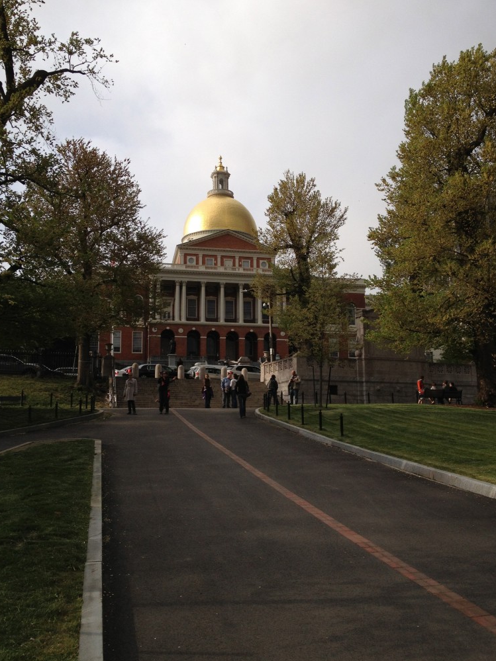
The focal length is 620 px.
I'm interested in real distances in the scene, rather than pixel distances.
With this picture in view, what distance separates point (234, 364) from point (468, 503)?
153 ft

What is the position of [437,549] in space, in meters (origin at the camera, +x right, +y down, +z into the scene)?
(2.08, 2.40, 6.80)

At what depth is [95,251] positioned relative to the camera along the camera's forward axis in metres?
33.7

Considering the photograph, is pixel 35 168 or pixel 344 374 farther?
pixel 344 374

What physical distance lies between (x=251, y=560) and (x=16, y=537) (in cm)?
257

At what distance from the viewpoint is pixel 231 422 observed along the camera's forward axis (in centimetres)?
2203

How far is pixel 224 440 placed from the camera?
16.7 meters

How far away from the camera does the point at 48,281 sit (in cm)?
2086

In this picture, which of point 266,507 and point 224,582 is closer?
point 224,582

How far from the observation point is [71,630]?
4.52 metres

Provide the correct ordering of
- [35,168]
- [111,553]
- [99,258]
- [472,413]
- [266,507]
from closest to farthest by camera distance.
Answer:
[111,553], [266,507], [35,168], [472,413], [99,258]

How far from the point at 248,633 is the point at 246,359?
56.4 meters

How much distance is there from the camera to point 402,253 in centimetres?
2360

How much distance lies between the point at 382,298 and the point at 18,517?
20.3m

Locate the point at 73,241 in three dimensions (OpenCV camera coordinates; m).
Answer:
(-9.13, -4.69, 32.40)

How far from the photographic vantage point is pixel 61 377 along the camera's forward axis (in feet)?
126

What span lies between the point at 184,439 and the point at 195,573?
35.8ft

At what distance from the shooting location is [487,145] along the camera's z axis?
2208 cm

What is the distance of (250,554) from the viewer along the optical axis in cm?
661

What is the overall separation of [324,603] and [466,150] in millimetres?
23009

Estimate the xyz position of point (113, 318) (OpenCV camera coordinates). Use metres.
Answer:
(-7.59, -0.67, 34.92)

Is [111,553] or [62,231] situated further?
[62,231]

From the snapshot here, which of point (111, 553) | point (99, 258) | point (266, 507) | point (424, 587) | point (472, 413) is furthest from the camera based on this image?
point (99, 258)
